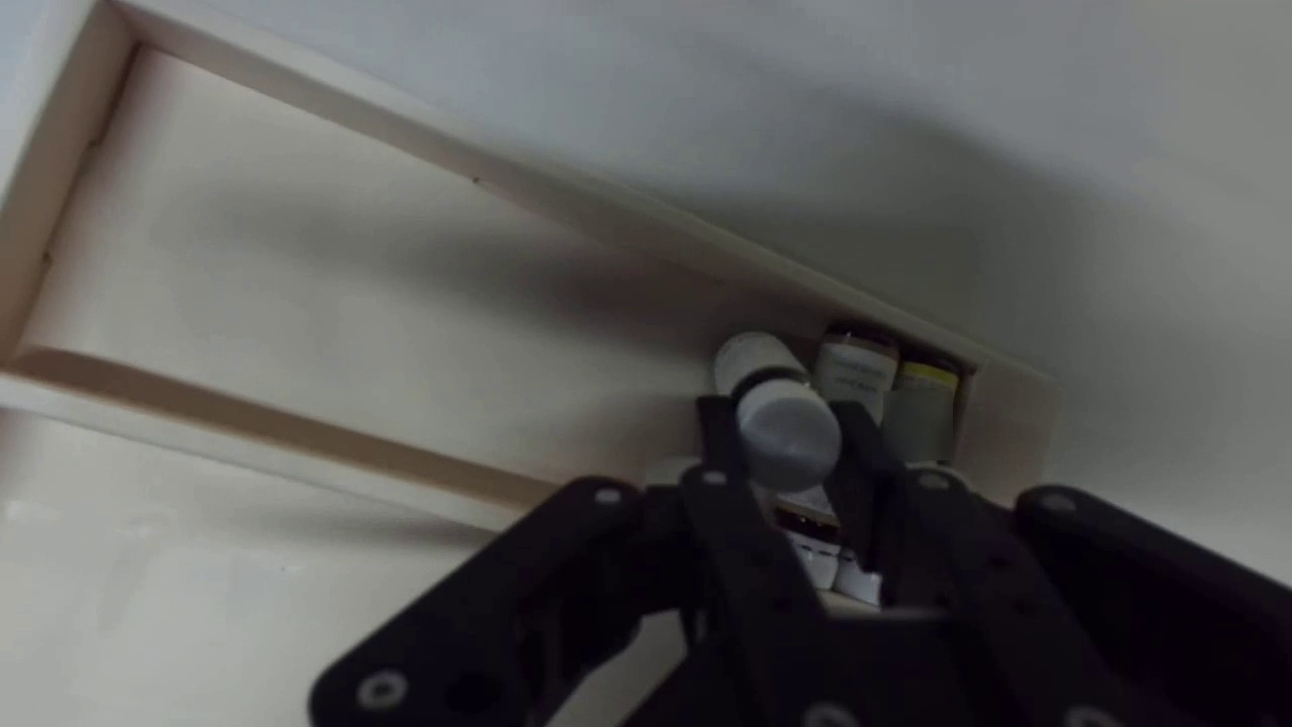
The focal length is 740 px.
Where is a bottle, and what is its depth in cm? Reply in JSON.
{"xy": [787, 422], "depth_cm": 16.1}
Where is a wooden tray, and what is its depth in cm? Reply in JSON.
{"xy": [347, 304], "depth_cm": 18.8}
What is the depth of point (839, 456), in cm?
15.8
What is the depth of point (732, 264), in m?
0.208
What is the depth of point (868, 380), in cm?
21.8
